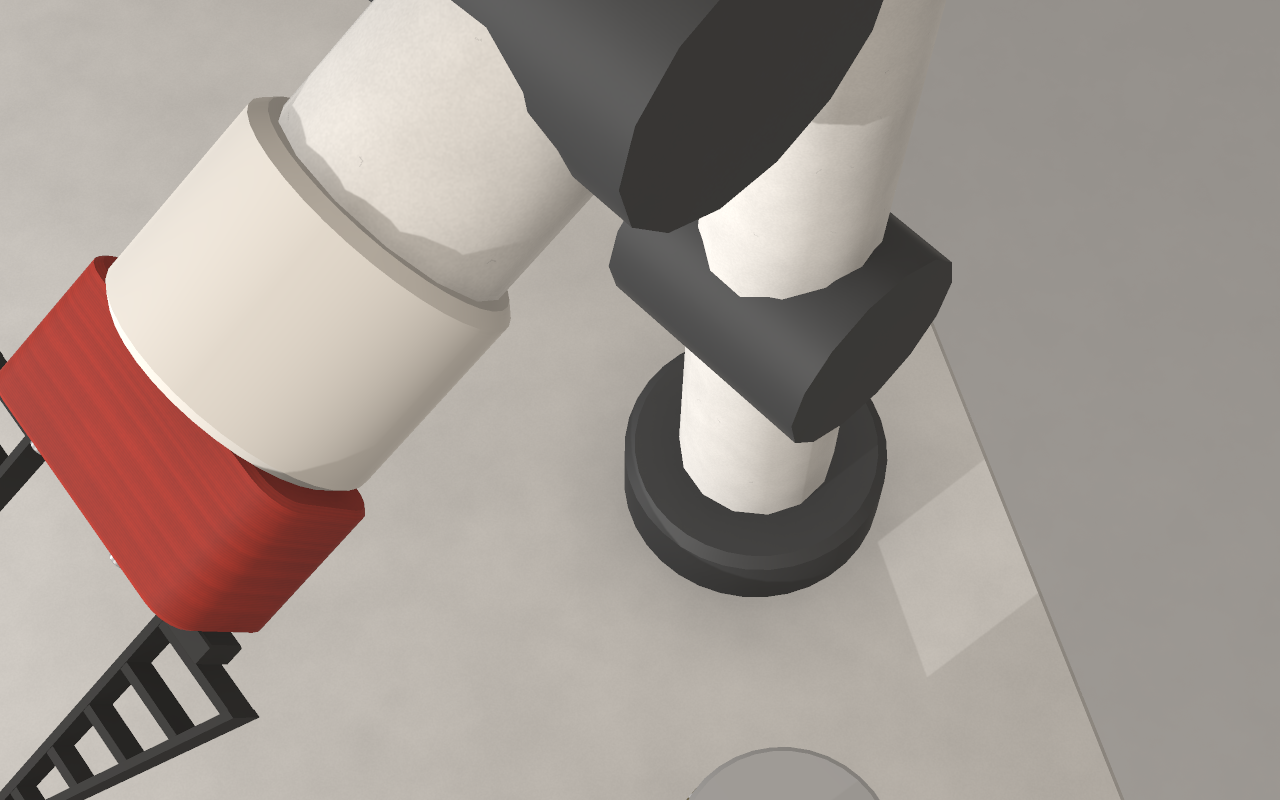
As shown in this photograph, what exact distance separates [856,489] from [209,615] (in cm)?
41.3

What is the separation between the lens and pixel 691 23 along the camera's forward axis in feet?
1.25

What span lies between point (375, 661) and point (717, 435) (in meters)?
0.17

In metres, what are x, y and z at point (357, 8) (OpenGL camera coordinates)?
(-0.130, 0.179, -0.969)

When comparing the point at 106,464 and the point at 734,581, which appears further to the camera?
the point at 734,581

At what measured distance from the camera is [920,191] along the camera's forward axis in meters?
2.04

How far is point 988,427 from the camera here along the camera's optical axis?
1.92 meters

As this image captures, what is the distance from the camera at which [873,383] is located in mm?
726

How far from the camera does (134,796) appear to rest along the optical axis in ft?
2.60

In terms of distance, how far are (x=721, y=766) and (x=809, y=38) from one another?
33.0 cm

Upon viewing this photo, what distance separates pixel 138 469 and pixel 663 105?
14.0 cm

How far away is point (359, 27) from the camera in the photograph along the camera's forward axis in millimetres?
427

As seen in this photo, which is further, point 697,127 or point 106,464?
point 106,464

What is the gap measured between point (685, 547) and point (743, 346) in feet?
0.48

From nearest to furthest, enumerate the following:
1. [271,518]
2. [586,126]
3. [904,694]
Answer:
[586,126] → [271,518] → [904,694]

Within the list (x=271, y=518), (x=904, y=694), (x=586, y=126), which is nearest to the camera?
(x=586, y=126)

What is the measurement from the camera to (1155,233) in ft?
6.64

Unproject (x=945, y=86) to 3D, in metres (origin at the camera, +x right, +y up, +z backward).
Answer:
(0.304, 0.312, -2.101)

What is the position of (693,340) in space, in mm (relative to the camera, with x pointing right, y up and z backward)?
(18, 20, -702)

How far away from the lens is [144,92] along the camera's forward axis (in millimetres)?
945

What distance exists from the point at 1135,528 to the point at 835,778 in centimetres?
124.6

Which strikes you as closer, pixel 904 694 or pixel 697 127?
pixel 697 127

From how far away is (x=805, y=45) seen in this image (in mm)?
425
